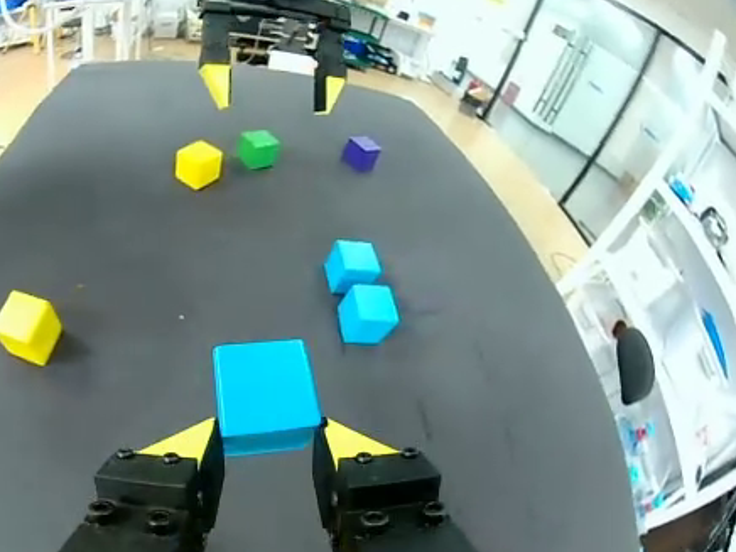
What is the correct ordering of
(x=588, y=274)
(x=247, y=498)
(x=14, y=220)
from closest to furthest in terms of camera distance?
1. (x=247, y=498)
2. (x=14, y=220)
3. (x=588, y=274)

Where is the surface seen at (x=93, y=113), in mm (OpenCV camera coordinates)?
(-317, -210, 306)

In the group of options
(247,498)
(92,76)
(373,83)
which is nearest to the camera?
(247,498)

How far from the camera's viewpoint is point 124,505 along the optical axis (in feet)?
0.162

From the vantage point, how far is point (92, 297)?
18.1 cm

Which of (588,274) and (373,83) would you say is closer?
(588,274)

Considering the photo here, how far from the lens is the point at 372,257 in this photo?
27.0 cm

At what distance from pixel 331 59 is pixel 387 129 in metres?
0.270

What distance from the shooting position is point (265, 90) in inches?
19.07

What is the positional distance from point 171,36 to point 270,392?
3.885 metres

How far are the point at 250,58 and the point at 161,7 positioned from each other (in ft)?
4.725

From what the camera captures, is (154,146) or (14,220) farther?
(154,146)

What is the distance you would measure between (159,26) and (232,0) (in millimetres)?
3645

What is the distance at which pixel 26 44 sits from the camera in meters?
1.741

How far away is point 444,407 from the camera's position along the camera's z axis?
0.247m

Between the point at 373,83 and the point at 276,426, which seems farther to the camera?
the point at 373,83

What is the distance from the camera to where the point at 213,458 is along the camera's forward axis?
0.079 m

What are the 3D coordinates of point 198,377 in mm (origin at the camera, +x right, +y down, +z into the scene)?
(-97, 60, 185)

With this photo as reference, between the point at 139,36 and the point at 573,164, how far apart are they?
420.6 centimetres

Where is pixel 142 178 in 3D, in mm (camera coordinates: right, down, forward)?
(-200, -94, 269)

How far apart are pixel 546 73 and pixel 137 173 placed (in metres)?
4.530

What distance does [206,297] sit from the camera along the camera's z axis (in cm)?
22.2

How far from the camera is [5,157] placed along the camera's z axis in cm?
21.1
